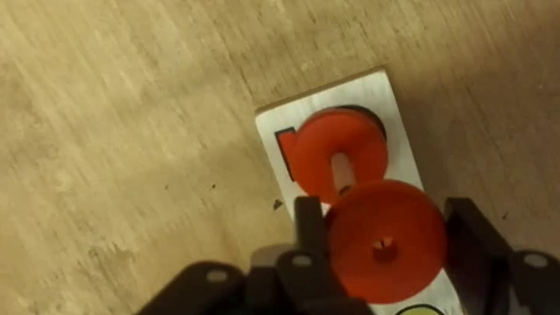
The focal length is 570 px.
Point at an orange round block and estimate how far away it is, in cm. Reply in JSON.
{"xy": [384, 217], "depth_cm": 16.3}
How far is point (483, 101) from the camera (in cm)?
22.6
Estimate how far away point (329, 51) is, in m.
0.224
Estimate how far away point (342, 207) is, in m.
0.166
